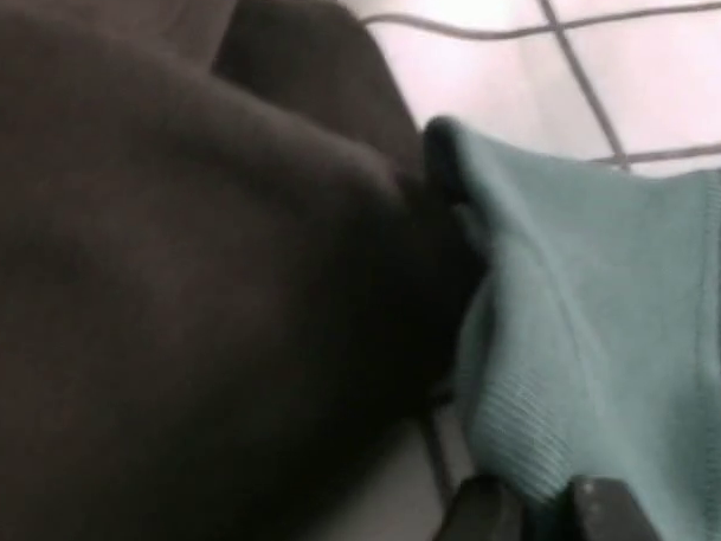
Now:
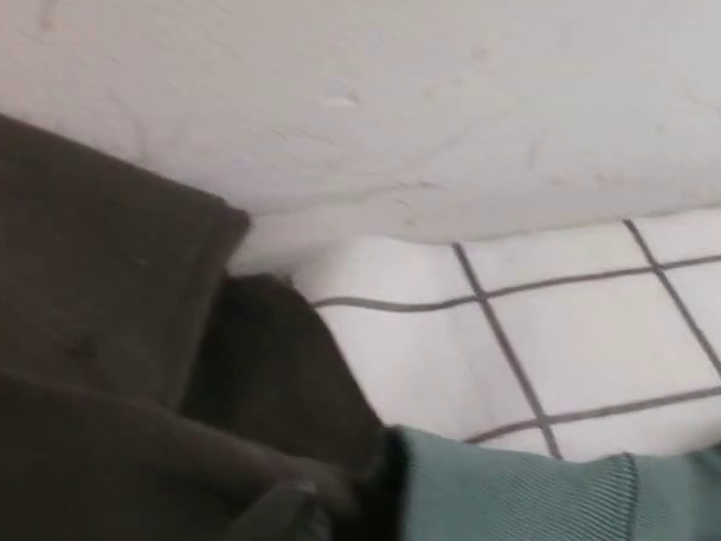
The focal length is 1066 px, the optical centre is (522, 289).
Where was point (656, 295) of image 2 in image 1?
out of view
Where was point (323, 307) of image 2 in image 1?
[374, 23]
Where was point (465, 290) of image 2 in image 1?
[539, 19]
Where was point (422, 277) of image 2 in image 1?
[489, 1]
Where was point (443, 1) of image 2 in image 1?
out of view
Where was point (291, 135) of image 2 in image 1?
out of view
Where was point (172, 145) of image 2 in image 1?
out of view
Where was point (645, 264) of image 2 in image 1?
out of view
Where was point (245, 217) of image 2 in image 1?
out of view
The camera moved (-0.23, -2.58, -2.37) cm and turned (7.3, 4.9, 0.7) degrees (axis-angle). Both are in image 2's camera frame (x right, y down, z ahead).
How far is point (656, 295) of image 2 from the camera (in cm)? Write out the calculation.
In image 1: out of view, so can't triangulate
Estimated depth: about 24.4 cm
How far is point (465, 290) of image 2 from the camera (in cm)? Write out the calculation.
In image 1: (539, 19)
Lens distortion: small
With the camera's turn undone = (539, 19) rotated by (-7.3, -4.9, -0.7) degrees = (446, 160)
Parallax in y = 160 - 290 = -130 px
Pixels from centre = 160 - 289 = -129 px
Depth = (focal length * move down - pixels from centre * move ahead) / parallax = (1066 * (-2.58) - (-129) * (-2.37)) / (-130) = (-2750.28 - 305.73) / (-130) = -3056.01 / (-130) = 23.5 cm
